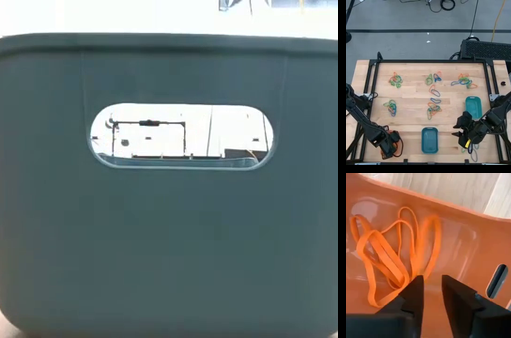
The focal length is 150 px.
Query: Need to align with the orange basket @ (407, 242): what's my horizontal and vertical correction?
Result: 21 mm to the left, then 20 mm up
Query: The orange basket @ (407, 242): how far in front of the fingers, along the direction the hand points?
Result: about 45 mm
